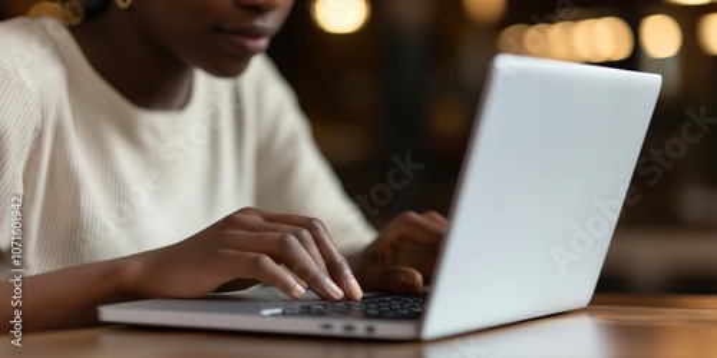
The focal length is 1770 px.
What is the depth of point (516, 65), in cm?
111.1
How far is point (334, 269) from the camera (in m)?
1.287
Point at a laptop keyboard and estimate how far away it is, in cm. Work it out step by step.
Location: (366, 308)
Edges: (280, 312), (426, 304)
Size in the image = sqrt((426 - 280)^2 + (312 - 304)^2) = 146 px
True size: about 10.4 cm
Distance from the camera = focal length * true size / size in the image = 1770 * 10.4 / 146 = 126.1 cm
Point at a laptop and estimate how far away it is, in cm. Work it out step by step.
Location: (495, 218)
Edges: (103, 321), (654, 106)
Size in the image = sqrt((654 - 103)^2 + (321 - 106)^2) = 591 px
True size: about 40.2 cm
Distance from the camera = focal length * true size / size in the image = 1770 * 40.2 / 591 = 120.4 cm
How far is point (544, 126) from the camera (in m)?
1.167
